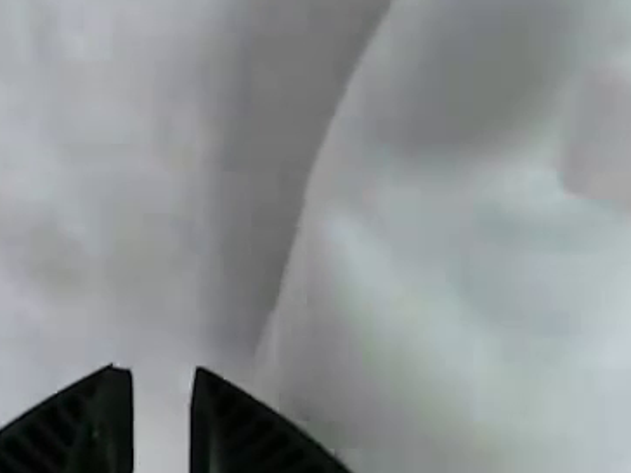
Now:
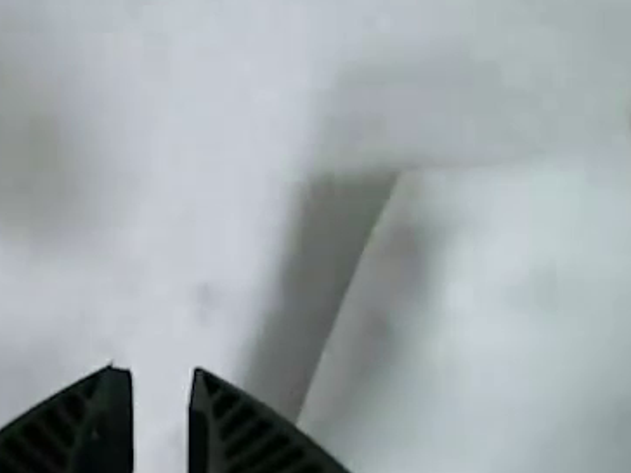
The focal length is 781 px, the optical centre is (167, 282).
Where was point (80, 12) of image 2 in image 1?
out of view
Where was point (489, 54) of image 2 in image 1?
out of view
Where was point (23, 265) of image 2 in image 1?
out of view
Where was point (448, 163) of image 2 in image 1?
out of view
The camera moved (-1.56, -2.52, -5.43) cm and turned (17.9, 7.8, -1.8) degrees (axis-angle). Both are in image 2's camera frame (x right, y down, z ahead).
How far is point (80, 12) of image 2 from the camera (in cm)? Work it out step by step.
Same point in image 1: out of view, so can't triangulate
Depth ≈ 13.5 cm
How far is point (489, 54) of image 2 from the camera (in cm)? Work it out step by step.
Same point in image 1: out of view, so can't triangulate
Depth ≈ 14.0 cm
